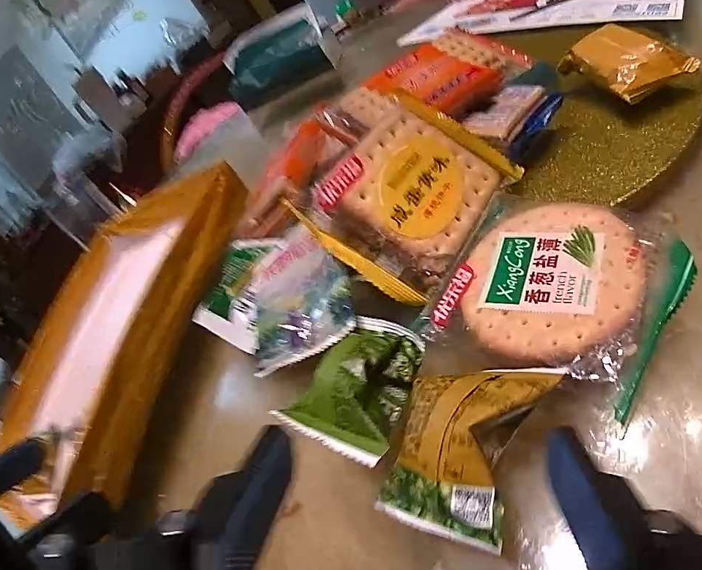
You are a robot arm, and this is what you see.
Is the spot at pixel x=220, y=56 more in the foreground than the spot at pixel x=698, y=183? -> Nope
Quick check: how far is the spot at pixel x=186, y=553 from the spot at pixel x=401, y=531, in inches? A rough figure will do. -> The Euclidean distance from the spot at pixel x=186, y=553 to the spot at pixel x=401, y=531 measures 5 in.
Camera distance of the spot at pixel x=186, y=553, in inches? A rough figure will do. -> The estimated depth of the spot at pixel x=186, y=553 from the camera is 3 in.
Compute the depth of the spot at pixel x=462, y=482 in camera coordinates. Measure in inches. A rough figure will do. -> The spot at pixel x=462, y=482 lies at roughly 5 in from the camera.
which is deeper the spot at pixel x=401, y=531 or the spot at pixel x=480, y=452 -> Comparing the spot at pixel x=401, y=531 with the spot at pixel x=480, y=452, the object at greater depth is the spot at pixel x=401, y=531.
